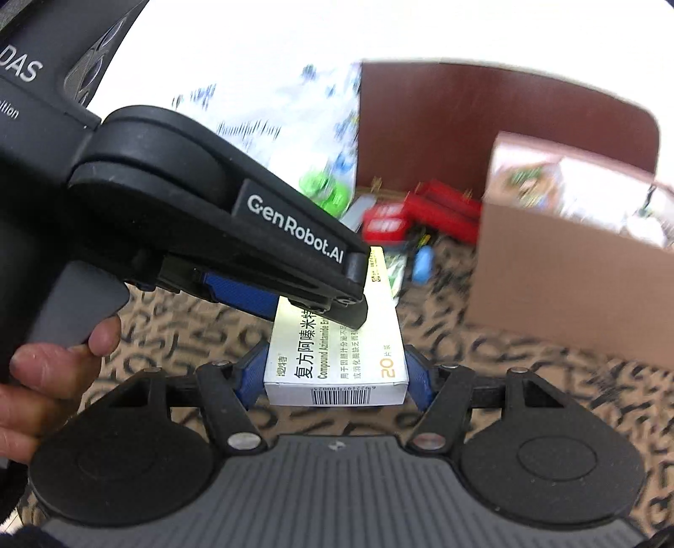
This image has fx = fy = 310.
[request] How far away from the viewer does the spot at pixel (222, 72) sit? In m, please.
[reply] roughly 0.528 meters
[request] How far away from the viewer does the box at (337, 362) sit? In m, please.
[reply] roughly 0.118 meters
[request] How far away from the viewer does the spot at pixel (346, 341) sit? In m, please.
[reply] roughly 0.126 meters
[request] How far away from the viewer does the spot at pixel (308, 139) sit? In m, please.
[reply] roughly 0.510 meters
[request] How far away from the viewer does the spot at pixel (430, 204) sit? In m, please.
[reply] roughly 0.345 meters
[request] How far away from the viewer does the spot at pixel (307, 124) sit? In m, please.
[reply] roughly 0.495 meters
